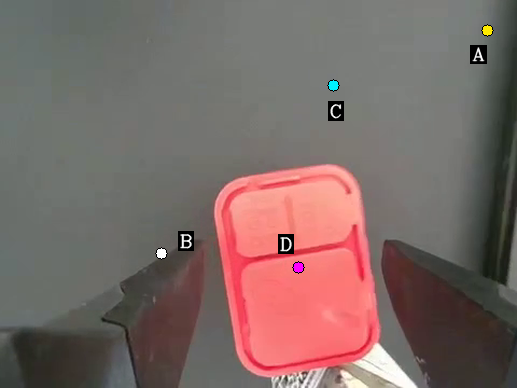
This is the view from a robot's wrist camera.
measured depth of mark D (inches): 4
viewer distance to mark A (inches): 8
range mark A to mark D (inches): 7
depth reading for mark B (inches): 7
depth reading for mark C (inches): 8
